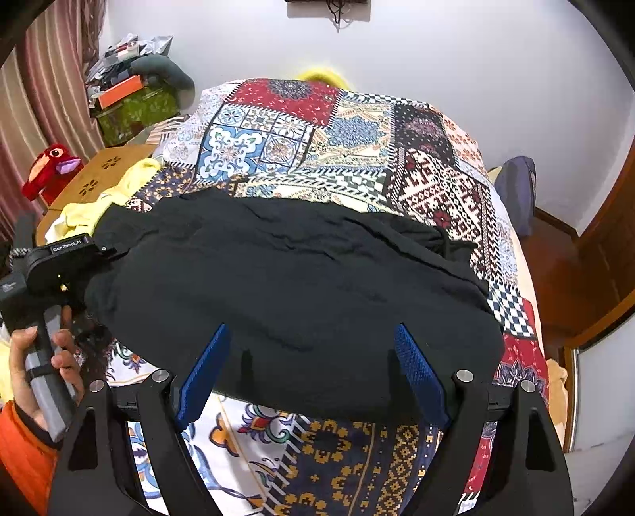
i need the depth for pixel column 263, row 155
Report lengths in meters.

0.461m

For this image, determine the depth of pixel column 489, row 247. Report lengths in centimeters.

35.0cm

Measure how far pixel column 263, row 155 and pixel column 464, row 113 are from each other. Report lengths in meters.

1.209m

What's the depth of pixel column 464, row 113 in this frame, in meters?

0.932m

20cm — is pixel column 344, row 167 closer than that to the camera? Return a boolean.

false

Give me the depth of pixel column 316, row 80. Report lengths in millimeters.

1045mm

